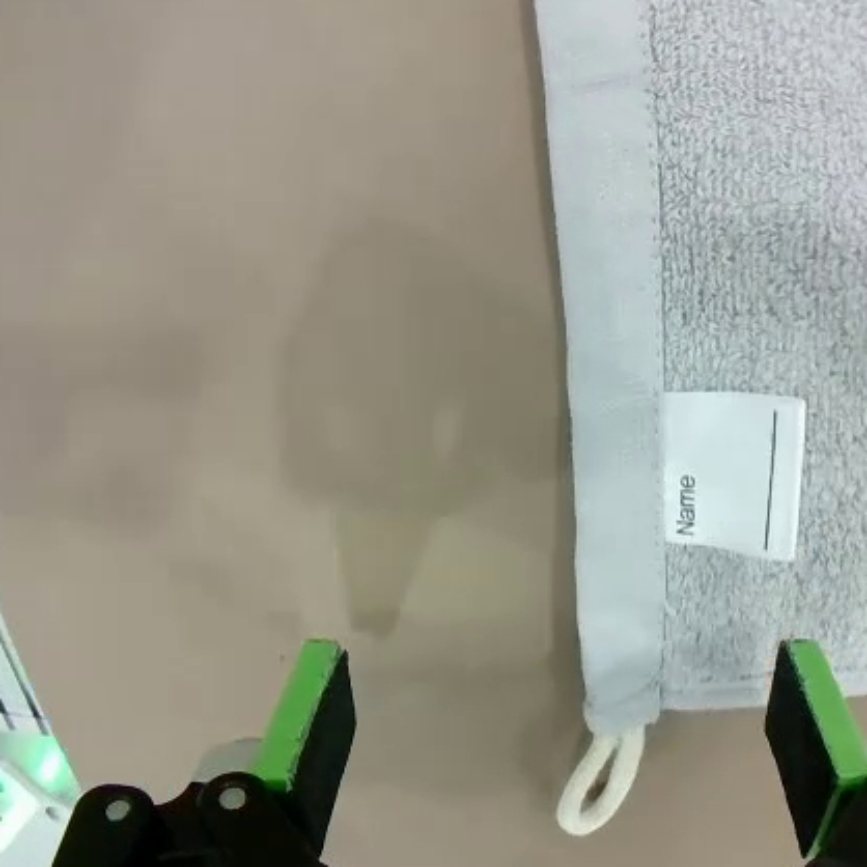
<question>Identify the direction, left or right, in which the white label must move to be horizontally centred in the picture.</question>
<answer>left</answer>
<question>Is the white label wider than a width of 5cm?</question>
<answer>No.</answer>
